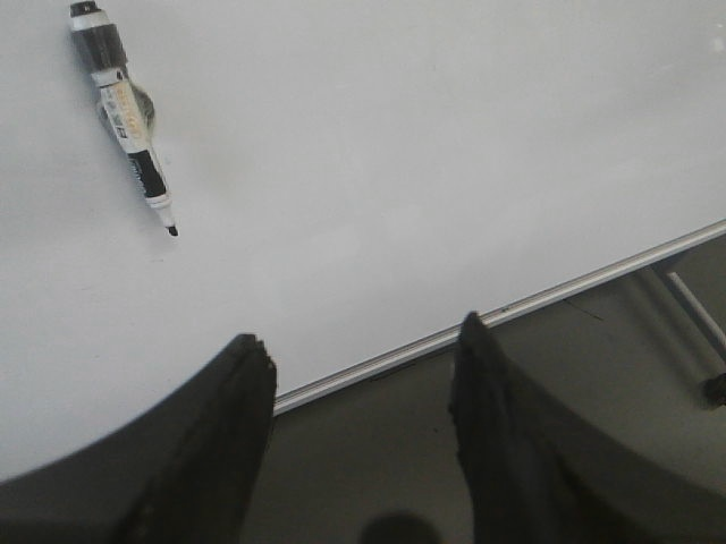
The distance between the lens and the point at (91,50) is 11.3 inches.
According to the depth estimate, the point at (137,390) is 16.4 inches from the camera.
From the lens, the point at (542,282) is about 20.4 inches away.
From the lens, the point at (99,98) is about 12.6 inches away.
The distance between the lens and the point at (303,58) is 13.8 inches.
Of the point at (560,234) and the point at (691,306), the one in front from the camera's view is the point at (560,234).
